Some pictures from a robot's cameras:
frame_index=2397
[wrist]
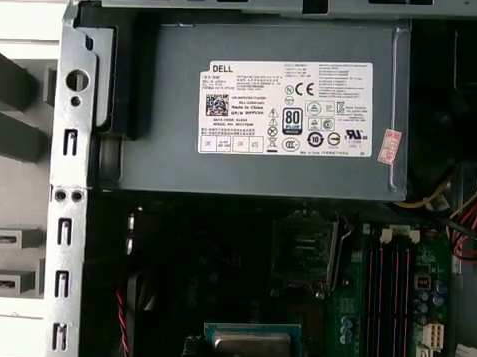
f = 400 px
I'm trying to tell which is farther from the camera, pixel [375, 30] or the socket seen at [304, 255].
the socket seen at [304, 255]
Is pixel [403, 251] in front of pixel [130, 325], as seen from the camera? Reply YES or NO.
NO
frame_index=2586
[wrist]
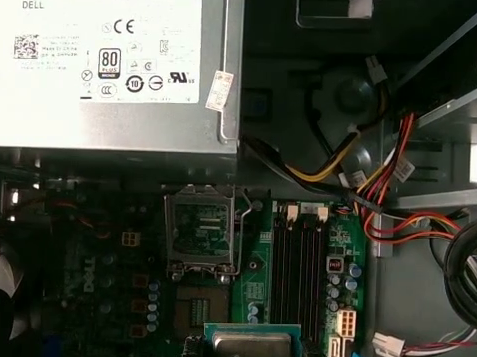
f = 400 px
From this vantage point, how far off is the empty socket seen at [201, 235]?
roughly 288mm
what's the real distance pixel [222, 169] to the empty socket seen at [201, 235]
roughly 99mm
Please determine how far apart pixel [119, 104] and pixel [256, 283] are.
roughly 178mm
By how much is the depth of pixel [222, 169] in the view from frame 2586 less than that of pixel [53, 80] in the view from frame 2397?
104mm
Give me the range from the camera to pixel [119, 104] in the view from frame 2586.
roughly 154mm
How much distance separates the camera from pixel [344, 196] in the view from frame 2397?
roughly 178mm
